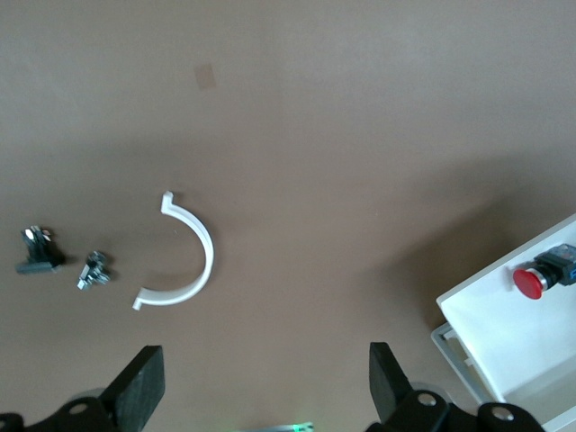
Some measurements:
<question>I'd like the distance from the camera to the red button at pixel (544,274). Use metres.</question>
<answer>The depth is 0.407 metres.</answer>
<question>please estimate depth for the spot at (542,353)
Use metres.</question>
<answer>It's about 0.470 metres away.</answer>
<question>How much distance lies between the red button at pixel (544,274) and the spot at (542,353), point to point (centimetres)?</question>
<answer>Best guess: 14.0 centimetres.</answer>
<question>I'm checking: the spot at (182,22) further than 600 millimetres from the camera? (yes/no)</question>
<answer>No.</answer>
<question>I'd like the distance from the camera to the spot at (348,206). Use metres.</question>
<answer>Close to 0.529 metres.</answer>
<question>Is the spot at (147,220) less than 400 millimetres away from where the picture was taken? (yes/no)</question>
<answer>No.</answer>
